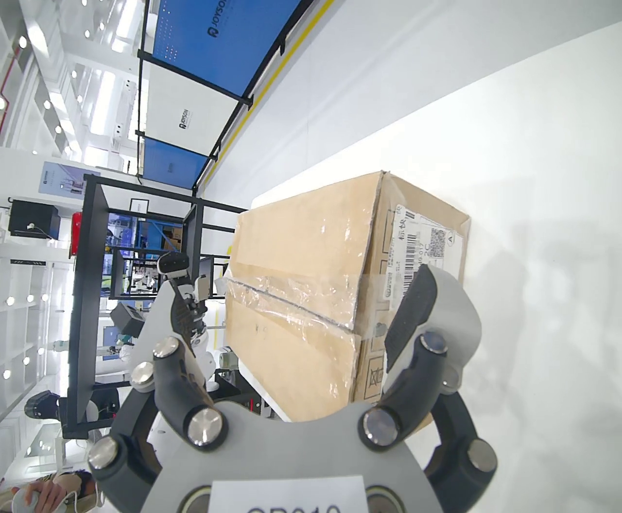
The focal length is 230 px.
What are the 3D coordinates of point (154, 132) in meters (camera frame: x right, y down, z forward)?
(-1.885, -1.666, 2.859)

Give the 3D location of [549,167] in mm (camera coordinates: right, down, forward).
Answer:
(232, -92, 200)

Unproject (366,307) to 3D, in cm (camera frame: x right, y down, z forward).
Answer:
(4.8, 3.5, 18.1)

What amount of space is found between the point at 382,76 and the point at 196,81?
6.721 ft

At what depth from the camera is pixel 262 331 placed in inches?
12.37

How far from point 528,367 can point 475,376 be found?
0.051 m

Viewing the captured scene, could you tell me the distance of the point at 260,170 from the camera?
2241mm

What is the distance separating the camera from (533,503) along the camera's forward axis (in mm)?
183

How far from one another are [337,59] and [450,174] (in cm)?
168.7

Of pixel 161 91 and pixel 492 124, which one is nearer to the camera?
pixel 492 124

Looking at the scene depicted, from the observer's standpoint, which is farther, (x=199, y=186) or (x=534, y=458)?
(x=199, y=186)

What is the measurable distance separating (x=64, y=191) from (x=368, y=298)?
14.863ft

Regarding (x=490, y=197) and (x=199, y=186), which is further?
(x=199, y=186)

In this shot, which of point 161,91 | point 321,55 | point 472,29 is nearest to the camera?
point 472,29

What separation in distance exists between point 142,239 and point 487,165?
4.132m

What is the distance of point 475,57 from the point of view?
0.770 metres

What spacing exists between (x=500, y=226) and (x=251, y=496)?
29.7 centimetres

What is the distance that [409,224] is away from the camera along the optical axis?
0.194 meters

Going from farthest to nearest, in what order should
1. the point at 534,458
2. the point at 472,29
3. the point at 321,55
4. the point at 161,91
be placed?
the point at 161,91 → the point at 321,55 → the point at 472,29 → the point at 534,458

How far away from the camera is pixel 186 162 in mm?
3431

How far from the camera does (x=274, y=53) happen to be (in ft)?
6.704

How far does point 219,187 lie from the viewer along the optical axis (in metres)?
3.318

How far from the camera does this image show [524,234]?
21.7 cm
